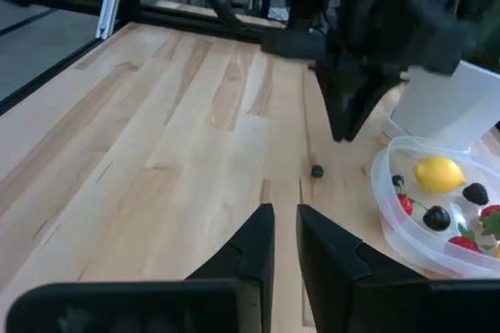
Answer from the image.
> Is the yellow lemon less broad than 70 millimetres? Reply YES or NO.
YES
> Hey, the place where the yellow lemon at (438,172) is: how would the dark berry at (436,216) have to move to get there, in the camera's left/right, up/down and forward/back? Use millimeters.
Right: 25 millimetres, then up: 45 millimetres, then forward: 40 millimetres
